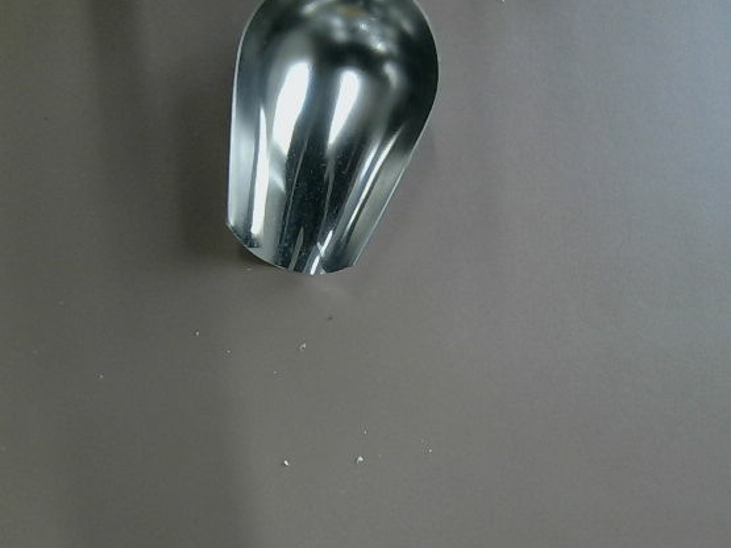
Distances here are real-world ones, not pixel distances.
> Tell me the distance between the spot at pixel 111,4 and the spot at pixel 519,495.
I'd say 34.3 centimetres.
> How far from the camera would you say the spot at pixel 228,440 is?
Somewhere near 32.2 centimetres.
> dist the spot at pixel 270,153 to the spot at pixel 478,488?
They're about 20.8 centimetres apart.
> From where this photo was taken, how far away is the spot at pixel 519,495?
Estimated at 32.9 centimetres.
> Could you estimate how far the spot at pixel 111,4 is from the camera?
About 32.6 centimetres.
> Depth reading at the spot at pixel 270,153?
Depth: 30.3 centimetres.
